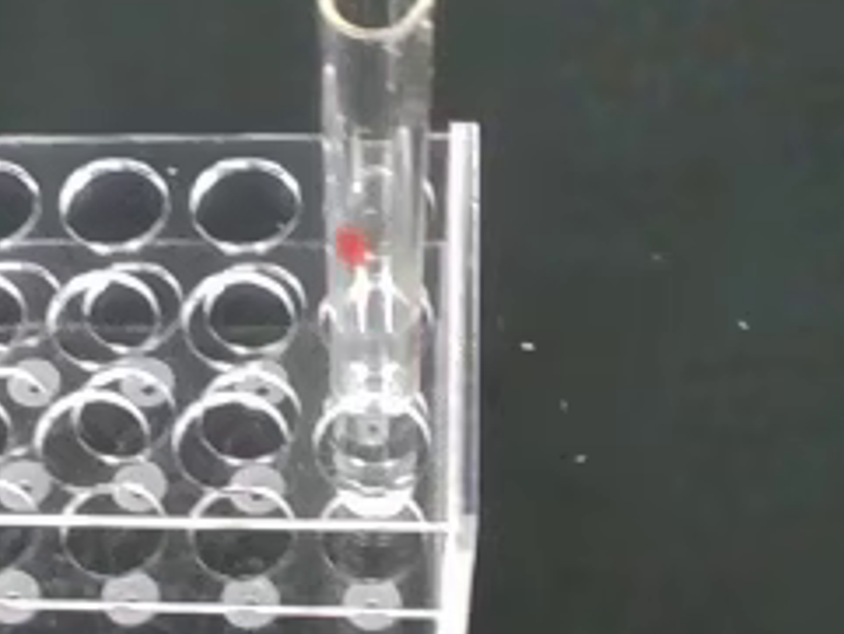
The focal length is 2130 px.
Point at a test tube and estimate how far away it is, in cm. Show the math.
Position in the image: (369, 222)
Edge pixels: (330, 234), (425, 234)
Span in the image = 425 - 330 = 95 px
Actual span ≈ 1.5 cm
Distance = focal length · actual span / span in the image = 2130 · 1.5 / 95 = 33.6 cm
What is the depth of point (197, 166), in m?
0.425
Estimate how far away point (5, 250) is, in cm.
42.1
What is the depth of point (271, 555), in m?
0.410
